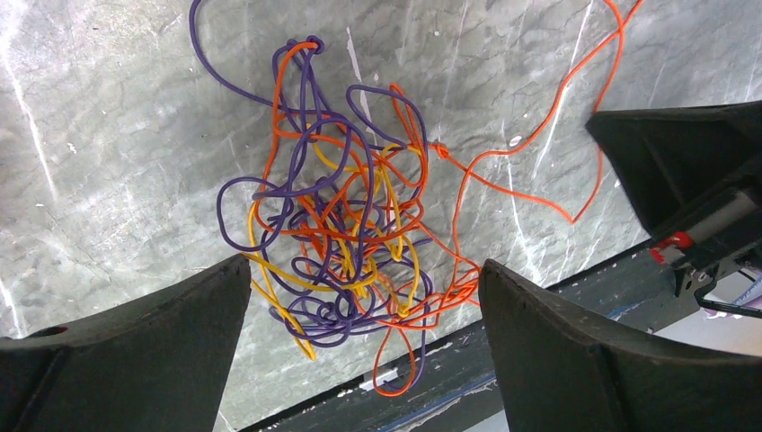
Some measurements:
Input: Are the gripper fingertips closer than 1.9 in to the small knot at (313,38)? Answer yes or no.
Output: no
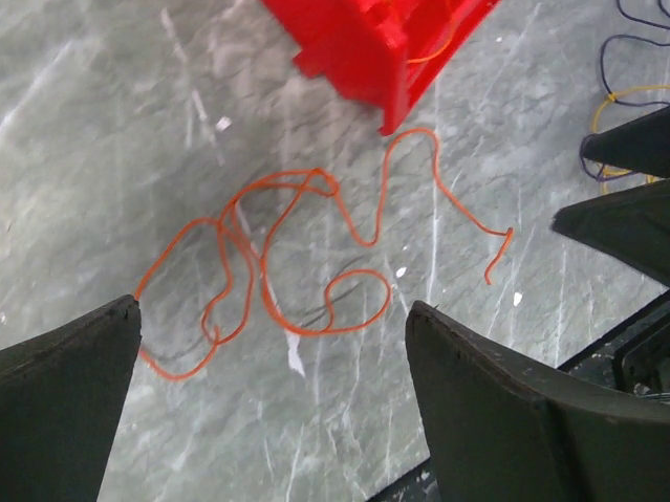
Input: Are the gripper fingertips closer than 6.2 in to the red bin at (371,41)? Answer yes or no.
Output: yes
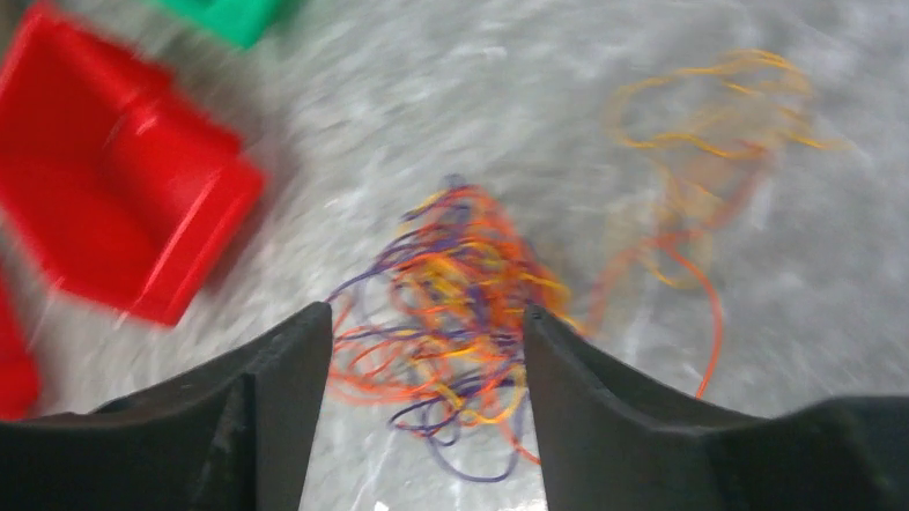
Input: Are the gripper fingertips closer than 30 in to the red bin at (123,182)? Answer yes or no.
Output: yes
